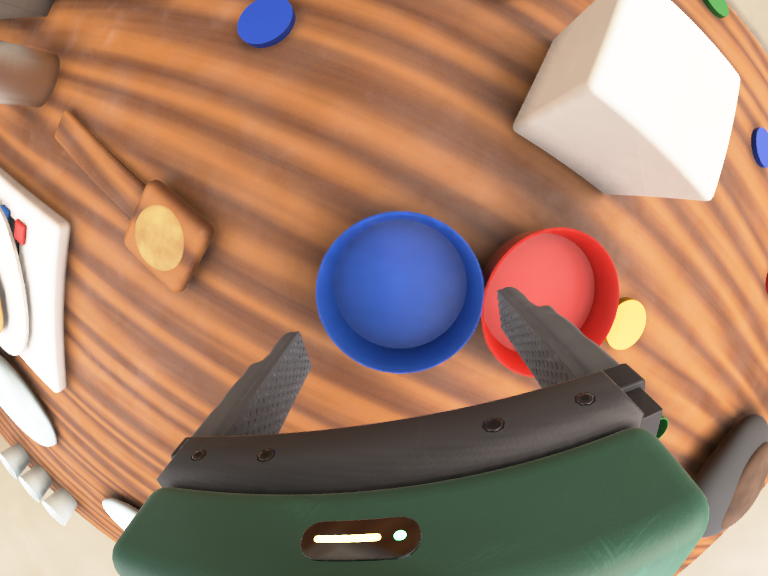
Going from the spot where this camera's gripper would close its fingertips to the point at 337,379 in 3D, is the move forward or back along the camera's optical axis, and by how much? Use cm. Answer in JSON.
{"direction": "forward", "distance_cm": 7.7}

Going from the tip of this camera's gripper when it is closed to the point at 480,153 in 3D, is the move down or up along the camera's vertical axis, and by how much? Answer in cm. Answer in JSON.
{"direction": "up", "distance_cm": 11.5}

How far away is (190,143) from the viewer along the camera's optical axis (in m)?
0.217

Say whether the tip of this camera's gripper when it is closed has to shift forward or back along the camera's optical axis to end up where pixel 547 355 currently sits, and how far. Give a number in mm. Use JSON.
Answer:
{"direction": "back", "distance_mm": 76}

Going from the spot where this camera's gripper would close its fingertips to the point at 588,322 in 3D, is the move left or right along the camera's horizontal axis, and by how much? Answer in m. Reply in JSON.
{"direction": "right", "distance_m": 0.146}

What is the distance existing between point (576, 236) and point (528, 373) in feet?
0.324

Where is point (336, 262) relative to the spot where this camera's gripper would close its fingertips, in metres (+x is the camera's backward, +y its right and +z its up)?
(-0.040, -0.041, 0.041)

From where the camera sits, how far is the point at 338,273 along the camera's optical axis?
0.229 meters

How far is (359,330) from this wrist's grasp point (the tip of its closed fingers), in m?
0.061

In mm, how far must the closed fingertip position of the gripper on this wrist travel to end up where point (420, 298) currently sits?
52

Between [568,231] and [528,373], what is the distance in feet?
0.326

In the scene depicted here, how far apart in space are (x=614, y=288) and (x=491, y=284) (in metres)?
0.090

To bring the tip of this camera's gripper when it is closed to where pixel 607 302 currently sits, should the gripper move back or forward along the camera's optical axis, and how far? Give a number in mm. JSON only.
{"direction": "forward", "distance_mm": 24}

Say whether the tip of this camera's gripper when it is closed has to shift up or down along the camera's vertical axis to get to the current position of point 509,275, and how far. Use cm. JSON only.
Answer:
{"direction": "up", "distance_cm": 3.2}

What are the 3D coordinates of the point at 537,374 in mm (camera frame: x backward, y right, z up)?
(-123, 61, -35)

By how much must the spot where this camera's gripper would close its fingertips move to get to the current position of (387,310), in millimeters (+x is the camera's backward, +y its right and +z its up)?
(-50, -7, 8)

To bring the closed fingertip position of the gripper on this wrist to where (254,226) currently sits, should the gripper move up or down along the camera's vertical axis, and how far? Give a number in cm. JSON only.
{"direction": "up", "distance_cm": 6.8}

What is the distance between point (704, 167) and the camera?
102 millimetres

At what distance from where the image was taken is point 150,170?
0.223 meters

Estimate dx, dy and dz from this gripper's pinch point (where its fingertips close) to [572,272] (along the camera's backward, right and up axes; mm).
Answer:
(-36, 127, 35)
